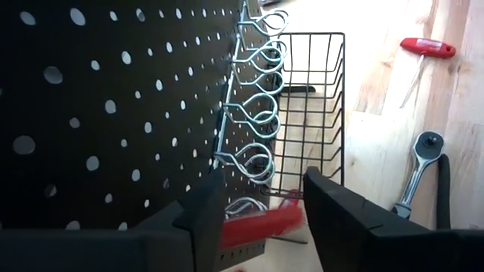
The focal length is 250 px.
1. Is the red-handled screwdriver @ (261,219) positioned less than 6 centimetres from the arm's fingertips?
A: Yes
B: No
A: Yes
